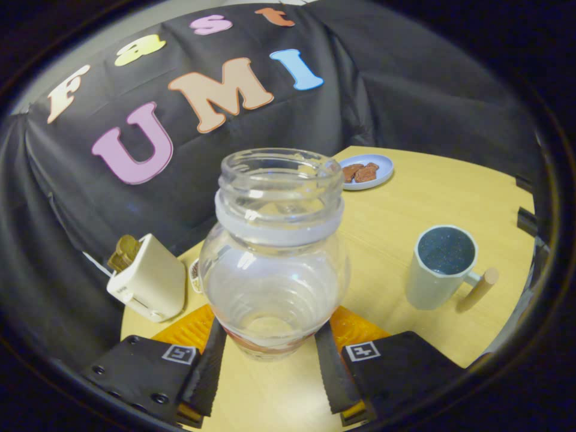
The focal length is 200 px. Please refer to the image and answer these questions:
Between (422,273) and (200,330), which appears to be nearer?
(200,330)

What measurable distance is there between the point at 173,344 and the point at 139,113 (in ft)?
2.43

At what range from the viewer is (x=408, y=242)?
0.947ft

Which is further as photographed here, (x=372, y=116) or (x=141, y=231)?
(x=372, y=116)

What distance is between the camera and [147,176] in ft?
1.73

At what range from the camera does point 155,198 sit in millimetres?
567

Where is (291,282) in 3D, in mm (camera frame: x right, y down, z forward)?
(2, 29, 71)

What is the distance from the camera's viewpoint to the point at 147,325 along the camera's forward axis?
1.012 ft

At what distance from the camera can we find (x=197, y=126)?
54.3 cm

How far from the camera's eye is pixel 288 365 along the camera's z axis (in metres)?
0.18

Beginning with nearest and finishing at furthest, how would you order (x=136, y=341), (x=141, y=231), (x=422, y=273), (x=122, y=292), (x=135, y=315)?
(x=136, y=341) < (x=422, y=273) < (x=122, y=292) < (x=135, y=315) < (x=141, y=231)

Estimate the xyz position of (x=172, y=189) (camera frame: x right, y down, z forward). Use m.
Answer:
(-0.392, -0.107, 0.586)

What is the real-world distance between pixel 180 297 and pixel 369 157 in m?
0.69

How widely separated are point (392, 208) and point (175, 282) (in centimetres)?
49.5

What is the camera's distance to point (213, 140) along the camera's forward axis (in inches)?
23.13

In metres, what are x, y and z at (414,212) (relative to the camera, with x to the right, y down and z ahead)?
(0.256, -0.010, 0.337)

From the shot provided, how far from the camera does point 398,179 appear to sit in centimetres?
45.2

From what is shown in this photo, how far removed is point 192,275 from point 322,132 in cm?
75.9

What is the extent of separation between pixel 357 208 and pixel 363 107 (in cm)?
74.3

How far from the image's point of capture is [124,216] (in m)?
0.53

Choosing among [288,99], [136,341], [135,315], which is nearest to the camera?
[136,341]

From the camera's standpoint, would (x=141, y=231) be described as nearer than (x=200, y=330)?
No

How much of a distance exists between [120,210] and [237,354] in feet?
2.15
